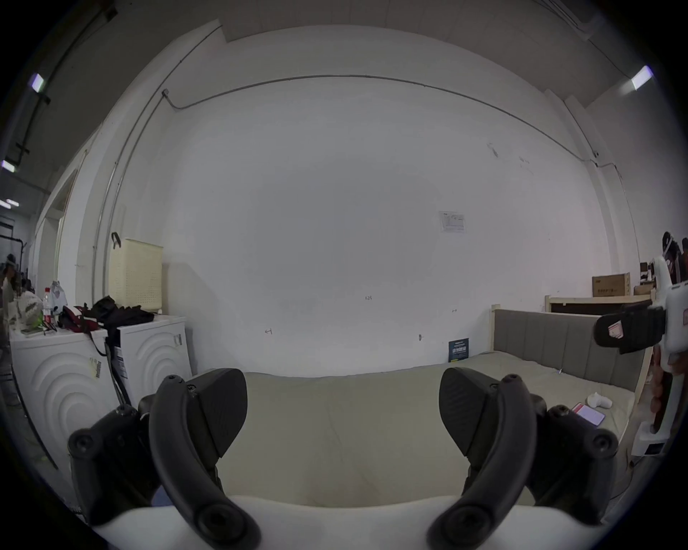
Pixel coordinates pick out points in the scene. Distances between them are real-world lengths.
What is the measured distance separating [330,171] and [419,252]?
0.834 m

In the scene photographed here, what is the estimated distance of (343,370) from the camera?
3.956ft

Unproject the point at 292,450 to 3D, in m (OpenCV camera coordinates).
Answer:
(-0.163, 0.546, 0.469)

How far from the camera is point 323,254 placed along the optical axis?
4.160 feet

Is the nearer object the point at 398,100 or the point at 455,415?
the point at 455,415

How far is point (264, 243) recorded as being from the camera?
125.7cm

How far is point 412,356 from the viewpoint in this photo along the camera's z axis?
1235 mm

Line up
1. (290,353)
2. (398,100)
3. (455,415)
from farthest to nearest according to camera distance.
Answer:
(398,100) > (290,353) > (455,415)

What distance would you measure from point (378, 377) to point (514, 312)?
96.0cm

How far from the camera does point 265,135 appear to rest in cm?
132.0

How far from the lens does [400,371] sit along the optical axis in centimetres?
115.2

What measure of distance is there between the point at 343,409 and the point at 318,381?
343 millimetres

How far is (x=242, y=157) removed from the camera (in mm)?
1297

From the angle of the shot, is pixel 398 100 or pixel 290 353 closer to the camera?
pixel 290 353

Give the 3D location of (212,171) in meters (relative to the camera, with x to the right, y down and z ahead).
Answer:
(-1.060, -0.841, 1.279)

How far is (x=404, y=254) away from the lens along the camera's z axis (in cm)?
129.7

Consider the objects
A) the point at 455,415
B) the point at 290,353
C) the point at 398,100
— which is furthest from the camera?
the point at 398,100

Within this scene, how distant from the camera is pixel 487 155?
1429mm

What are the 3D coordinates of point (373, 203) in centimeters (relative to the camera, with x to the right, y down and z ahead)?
(19.6, -49.3, 131.4)

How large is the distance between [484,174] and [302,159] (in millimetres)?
1569

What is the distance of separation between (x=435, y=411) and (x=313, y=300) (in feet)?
2.972

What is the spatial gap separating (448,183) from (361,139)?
772 millimetres
